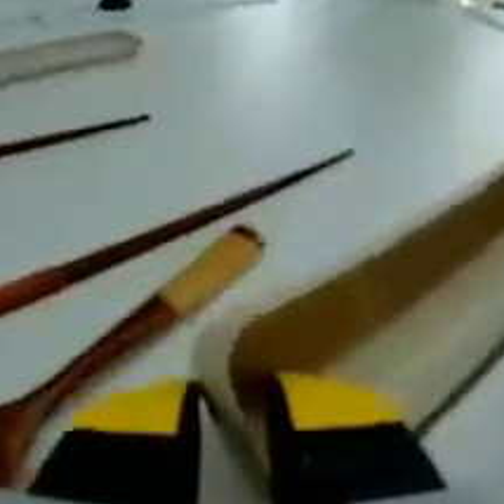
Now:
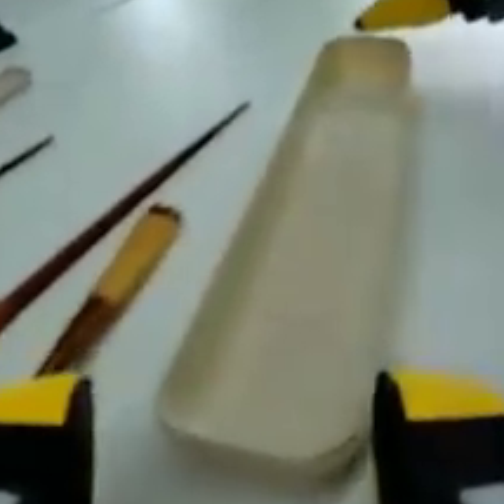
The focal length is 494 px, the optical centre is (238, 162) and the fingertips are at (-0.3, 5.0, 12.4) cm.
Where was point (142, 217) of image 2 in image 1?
[225, 234]
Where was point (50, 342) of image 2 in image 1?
[100, 331]
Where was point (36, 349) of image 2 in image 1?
[83, 334]
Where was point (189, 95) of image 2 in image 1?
[293, 121]
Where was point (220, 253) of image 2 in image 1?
[298, 296]
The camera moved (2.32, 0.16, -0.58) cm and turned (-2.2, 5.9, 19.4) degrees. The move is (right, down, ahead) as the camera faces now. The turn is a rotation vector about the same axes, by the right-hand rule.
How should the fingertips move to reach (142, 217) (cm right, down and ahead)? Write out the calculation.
Match in image 1: (225, 234)
Lens distortion: small
Corrected for the turn = (225, 234) rotated by (2.2, -5.9, -19.4) degrees = (197, 224)
Shift in x = 197 − 142 = 55 px
Pixels from centre = 197 − 238 = -41 px
Depth = (focal length × move right − pixels from centre × move ahead) / shift = (494 × 2.32 − (-41) × (-0.58)) / 55 = (1146.08 − 23.78) / 55 = 1122.3 / 55 = 20.4 cm
Right of the camera = (x − centre x) × depth / focal length = (142 − 238) × 20.4 / 494 = -4.0 cm
Down from the camera = (y − centre y) × depth / focal length = (217 − 162) × 20.4 / 494 = 2.3 cm
From the fingertips = (right, down, depth) − fingertips = (-4.0, 2.3, 20.4) − (-0.3, 5.0, 12.4) = (-3.7, -2.7, 8.0) cm
Between the fingers? no
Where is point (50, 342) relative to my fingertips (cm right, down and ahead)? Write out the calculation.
Match in image 1: (100, 331)
Lens distortion: too large to triangulate
Depth ≈ 15.7 cm
Right of the camera ≈ -6.6 cm
Down from the camera ≈ 6.4 cm
From the fingertips = (right, down, depth) − fingertips = (-6.6, 6.4, 15.7) − (-0.3, 5.0, 12.4) = (-6.3, 1.4, 3.3) cm
Between the fingers? no
